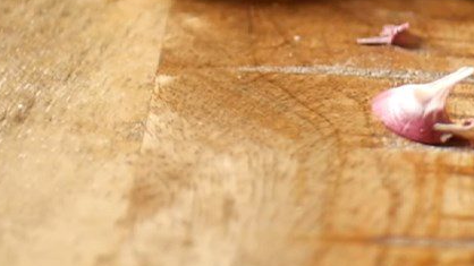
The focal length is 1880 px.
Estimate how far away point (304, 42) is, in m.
0.29
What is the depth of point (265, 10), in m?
0.30
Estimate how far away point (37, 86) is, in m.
0.28
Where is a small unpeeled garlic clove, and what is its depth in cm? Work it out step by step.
Location: (419, 108)
Opposite edges: (383, 125), (473, 73)
Size in pixels = sqrt((473 - 383)**2 + (125 - 73)**2) = 104 px
Physical size ~ 1.5 cm
Depth = focal length * physical size / size in pixels = 1880 * 1.5 / 104 = 27.1 cm
